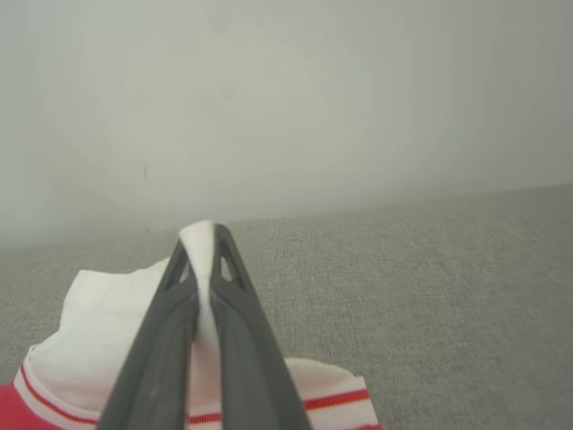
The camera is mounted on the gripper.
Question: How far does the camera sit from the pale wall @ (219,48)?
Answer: 34.7cm

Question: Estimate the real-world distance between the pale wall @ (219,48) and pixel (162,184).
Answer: 16.9cm

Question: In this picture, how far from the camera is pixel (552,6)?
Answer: 34.9cm

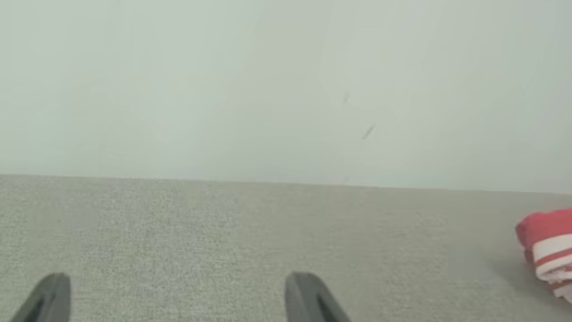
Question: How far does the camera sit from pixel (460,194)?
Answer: 45.9cm

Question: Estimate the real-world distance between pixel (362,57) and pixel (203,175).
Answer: 19.8cm

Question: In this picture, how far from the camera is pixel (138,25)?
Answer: 52.0cm

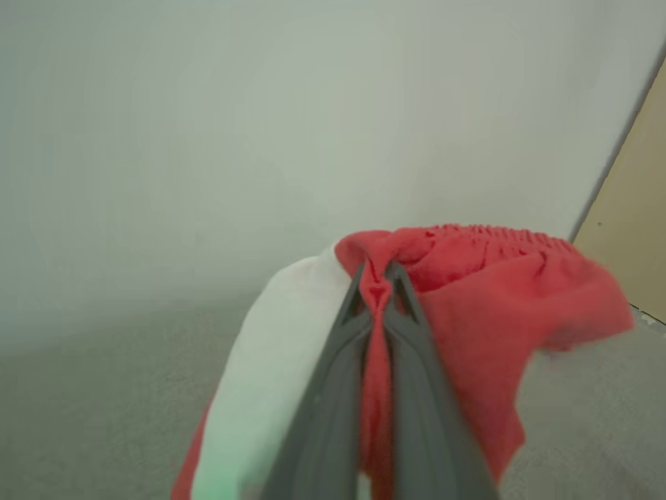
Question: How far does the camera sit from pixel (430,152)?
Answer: 60.1cm

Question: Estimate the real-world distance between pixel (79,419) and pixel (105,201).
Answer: 24.0cm

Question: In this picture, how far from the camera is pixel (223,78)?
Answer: 38.7cm

